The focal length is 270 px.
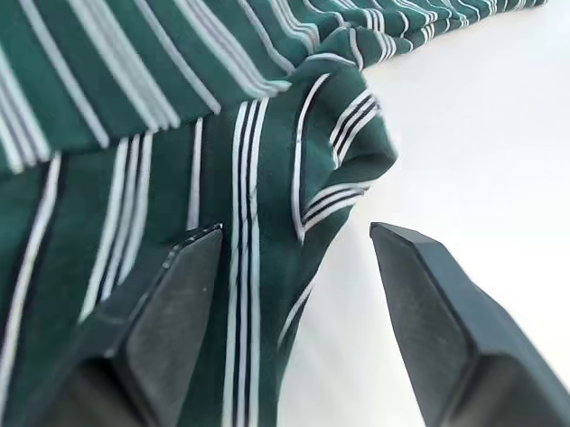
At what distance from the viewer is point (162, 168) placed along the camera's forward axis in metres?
0.10

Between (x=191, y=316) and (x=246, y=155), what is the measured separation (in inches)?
2.22

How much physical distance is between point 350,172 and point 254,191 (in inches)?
1.42

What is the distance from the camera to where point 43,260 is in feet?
0.24

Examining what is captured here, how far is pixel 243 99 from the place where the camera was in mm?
112

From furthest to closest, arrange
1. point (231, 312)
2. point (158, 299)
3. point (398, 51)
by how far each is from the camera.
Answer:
point (398, 51), point (231, 312), point (158, 299)

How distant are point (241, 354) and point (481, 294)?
2.52 inches

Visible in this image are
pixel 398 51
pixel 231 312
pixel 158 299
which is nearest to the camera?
pixel 158 299

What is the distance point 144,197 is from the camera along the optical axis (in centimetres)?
9.1

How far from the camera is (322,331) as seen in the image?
9.4 centimetres

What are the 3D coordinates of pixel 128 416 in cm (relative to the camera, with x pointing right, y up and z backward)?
(-3.0, -4.0, -5.2)

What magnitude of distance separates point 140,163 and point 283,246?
0.06 meters

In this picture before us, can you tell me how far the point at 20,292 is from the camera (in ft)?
0.23

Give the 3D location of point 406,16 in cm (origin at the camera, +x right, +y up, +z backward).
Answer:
(7.3, 11.9, -16.9)

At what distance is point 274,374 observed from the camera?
8.2 centimetres

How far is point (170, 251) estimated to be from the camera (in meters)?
0.07

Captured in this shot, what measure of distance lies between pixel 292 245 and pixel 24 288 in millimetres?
73

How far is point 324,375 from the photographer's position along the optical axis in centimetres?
9.1

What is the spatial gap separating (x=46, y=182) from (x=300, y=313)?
94 mm

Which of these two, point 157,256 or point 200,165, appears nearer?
point 157,256

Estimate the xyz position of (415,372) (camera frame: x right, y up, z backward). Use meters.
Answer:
(0.031, -0.038, -0.064)

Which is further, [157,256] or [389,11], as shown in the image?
[389,11]

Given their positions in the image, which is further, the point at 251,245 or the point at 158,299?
the point at 251,245
